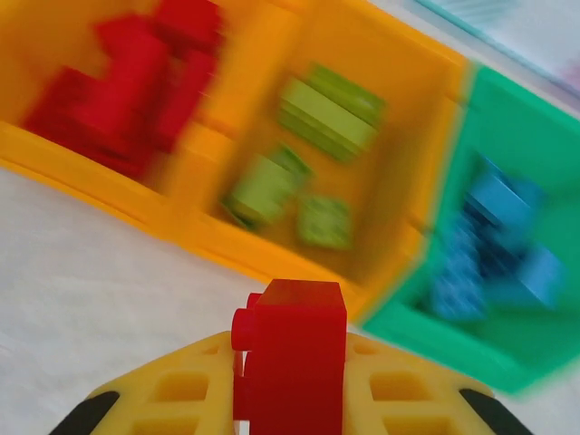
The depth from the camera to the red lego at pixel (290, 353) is 6 cm.
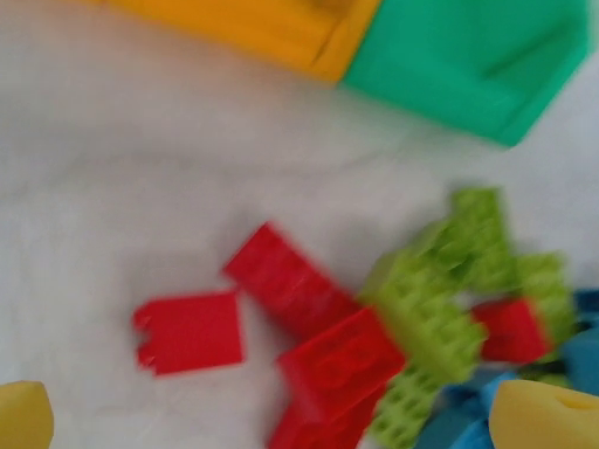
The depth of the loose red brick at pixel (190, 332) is 19 cm.
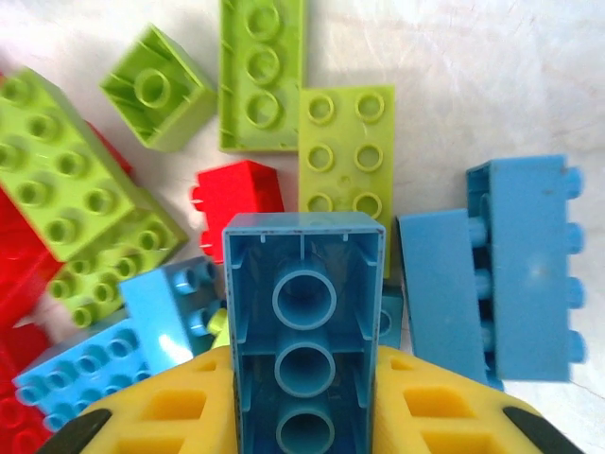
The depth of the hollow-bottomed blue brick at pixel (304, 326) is 7 cm.
